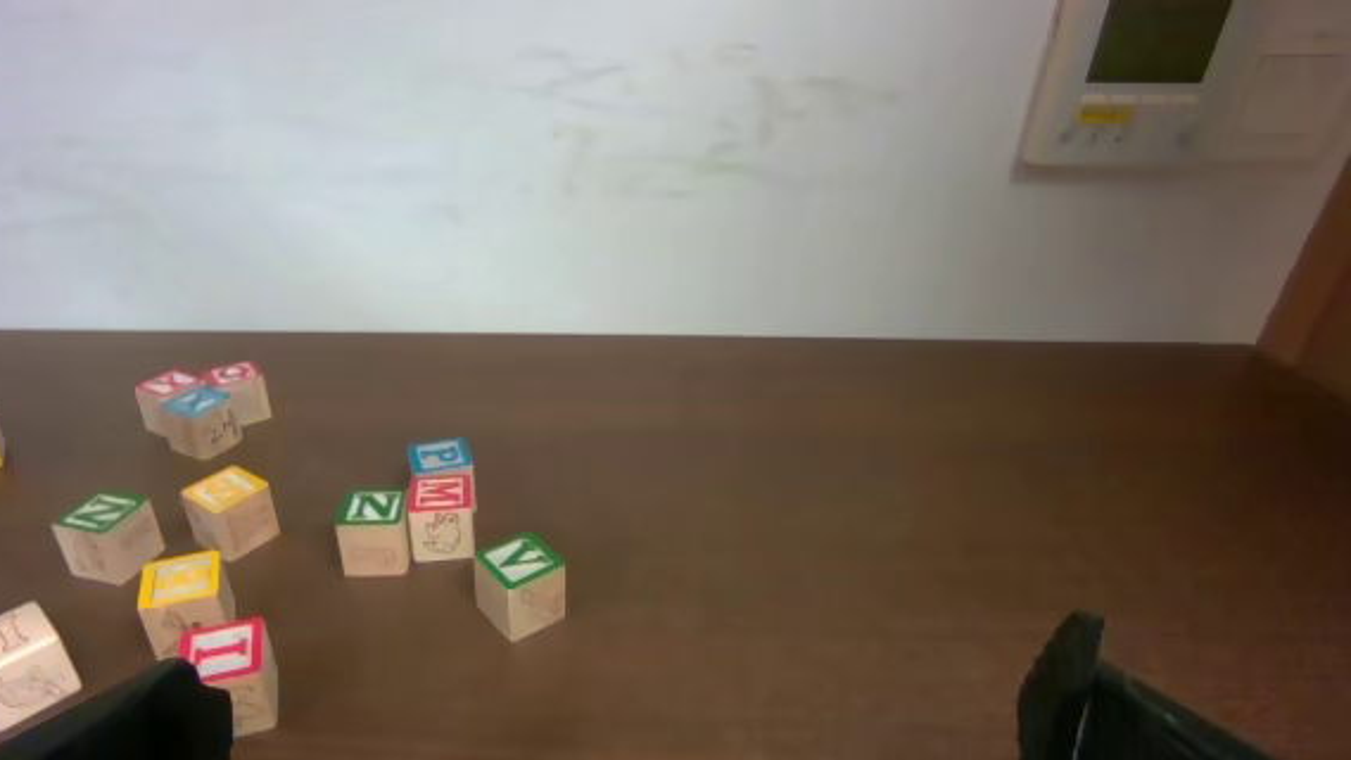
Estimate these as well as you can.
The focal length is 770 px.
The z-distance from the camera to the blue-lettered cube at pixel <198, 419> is 44.4 cm.
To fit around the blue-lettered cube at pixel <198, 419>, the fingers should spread 4.0 cm.
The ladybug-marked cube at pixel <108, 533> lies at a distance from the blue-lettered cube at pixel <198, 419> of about 11.1 cm.
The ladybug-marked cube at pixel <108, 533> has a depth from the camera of 34.7 cm.
